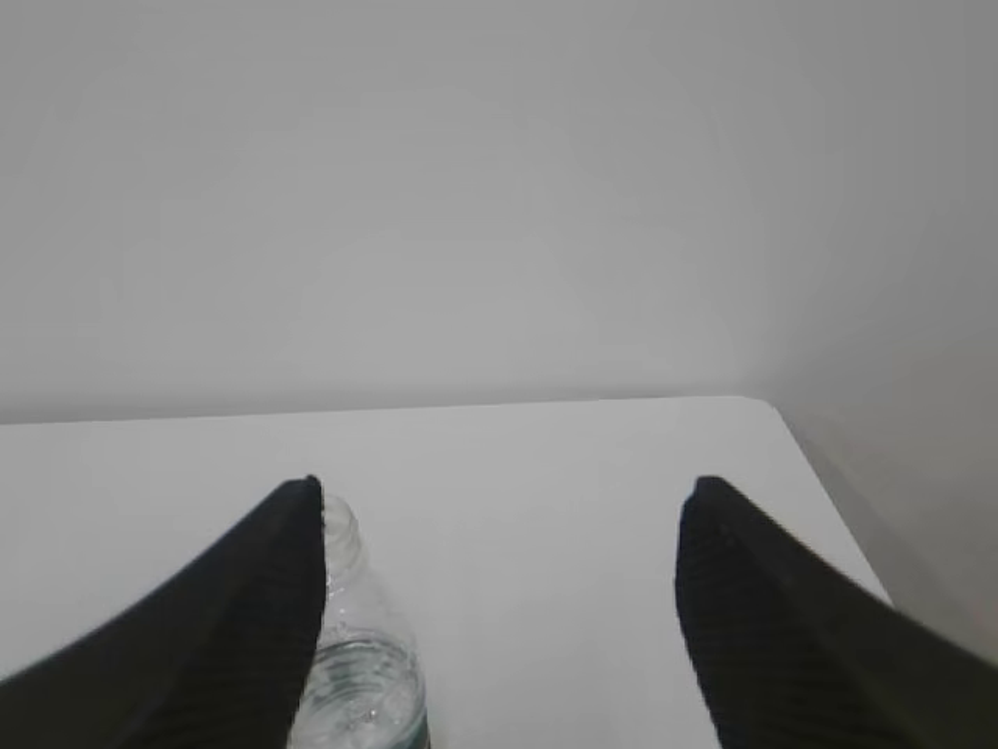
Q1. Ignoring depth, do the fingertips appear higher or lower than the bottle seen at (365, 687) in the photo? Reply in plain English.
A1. The fingertips are higher in the photo.

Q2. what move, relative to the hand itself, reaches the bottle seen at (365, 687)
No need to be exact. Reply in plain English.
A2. Roughly 4 centimetres left, 15 centimetres down and 10 centimetres forward.

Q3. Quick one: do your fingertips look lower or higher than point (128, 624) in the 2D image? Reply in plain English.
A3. The fingertips are higher in the 2D image.

